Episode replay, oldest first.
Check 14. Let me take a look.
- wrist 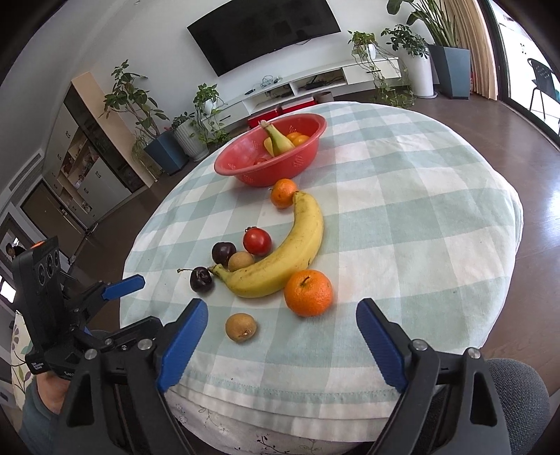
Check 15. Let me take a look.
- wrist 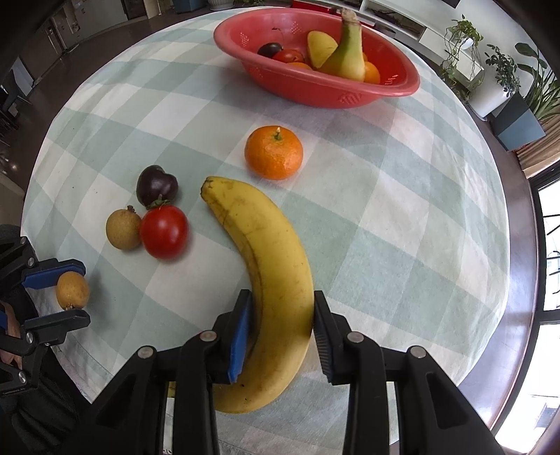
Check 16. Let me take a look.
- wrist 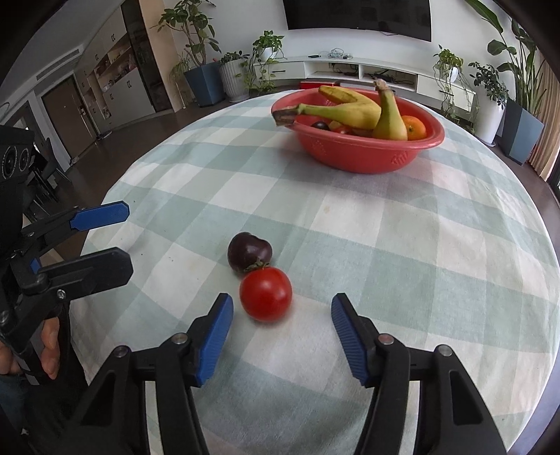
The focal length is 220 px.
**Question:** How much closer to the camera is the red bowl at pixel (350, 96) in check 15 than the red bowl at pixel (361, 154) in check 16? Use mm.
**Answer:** 34

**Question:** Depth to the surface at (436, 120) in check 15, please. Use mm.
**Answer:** 183

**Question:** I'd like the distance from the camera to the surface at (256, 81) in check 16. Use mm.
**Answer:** 1676

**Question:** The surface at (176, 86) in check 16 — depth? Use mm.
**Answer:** 2086

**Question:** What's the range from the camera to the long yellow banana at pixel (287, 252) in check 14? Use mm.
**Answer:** 191

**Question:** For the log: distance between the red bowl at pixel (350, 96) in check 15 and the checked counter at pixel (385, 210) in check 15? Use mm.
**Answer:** 92

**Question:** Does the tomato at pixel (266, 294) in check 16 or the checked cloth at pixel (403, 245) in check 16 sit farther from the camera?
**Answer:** checked cloth

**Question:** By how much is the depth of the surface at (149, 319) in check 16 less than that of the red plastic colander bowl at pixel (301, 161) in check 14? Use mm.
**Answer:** 150

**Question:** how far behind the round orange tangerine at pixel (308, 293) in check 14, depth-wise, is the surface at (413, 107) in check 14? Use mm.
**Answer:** 1098

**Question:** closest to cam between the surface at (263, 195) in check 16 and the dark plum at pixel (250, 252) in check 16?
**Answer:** dark plum at pixel (250, 252) in check 16

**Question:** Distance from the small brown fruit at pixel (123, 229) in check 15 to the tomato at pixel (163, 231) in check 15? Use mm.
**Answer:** 32

